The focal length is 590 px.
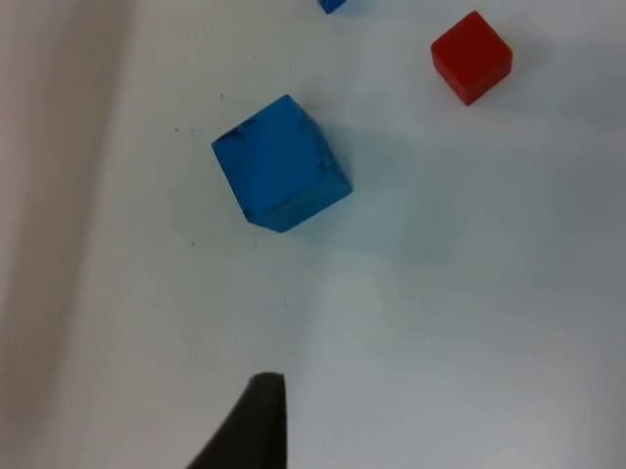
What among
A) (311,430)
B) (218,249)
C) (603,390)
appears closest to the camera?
(603,390)

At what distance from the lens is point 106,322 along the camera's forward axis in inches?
15.07

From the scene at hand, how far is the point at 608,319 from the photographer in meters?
0.289

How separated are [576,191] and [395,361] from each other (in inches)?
4.97

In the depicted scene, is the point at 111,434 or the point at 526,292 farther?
the point at 111,434

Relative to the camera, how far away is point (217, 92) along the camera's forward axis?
37.3 cm

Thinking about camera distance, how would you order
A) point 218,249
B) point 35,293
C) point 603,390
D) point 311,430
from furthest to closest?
point 35,293, point 218,249, point 311,430, point 603,390

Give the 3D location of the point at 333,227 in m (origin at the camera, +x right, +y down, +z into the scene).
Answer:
(0.012, -0.014, 0.340)

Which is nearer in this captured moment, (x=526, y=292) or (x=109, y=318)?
(x=526, y=292)

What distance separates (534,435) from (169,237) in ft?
0.771

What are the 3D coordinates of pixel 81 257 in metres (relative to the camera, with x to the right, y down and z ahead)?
(-0.151, 0.004, 0.394)

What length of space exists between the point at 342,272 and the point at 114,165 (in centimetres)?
17.2

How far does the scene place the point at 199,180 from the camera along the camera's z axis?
1.218 ft

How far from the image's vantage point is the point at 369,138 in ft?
1.109

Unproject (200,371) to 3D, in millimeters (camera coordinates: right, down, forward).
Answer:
(-67, 72, 358)

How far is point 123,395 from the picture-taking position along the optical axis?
37.3 cm

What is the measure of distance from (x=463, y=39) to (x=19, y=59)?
0.314 metres

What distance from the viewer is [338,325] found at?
0.332 meters

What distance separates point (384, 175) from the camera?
0.333m

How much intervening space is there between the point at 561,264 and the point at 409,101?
0.119 m

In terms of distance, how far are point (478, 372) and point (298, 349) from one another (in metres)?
0.098

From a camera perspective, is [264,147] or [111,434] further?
[111,434]

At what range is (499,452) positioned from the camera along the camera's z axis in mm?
299
